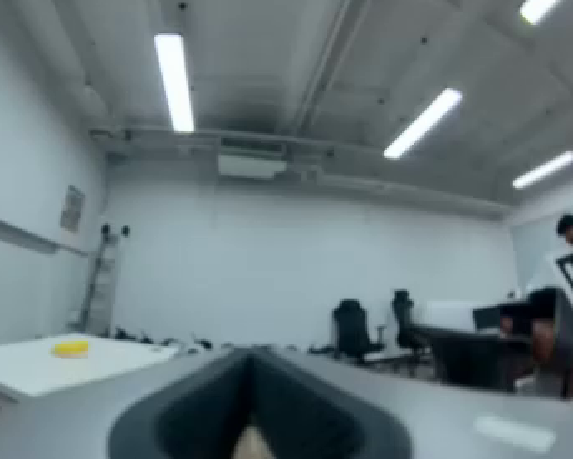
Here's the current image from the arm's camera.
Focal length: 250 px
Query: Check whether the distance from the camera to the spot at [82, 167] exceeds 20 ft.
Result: Nope
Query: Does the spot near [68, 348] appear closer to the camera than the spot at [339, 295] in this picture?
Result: Yep
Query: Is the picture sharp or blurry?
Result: The picture is rather blurry, with soft edges throughout.
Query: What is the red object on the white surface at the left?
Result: It's yellow, not red; what it is isn't clear.
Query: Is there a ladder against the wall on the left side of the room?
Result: Yes, a ladder is leaning near the left corner of the room.
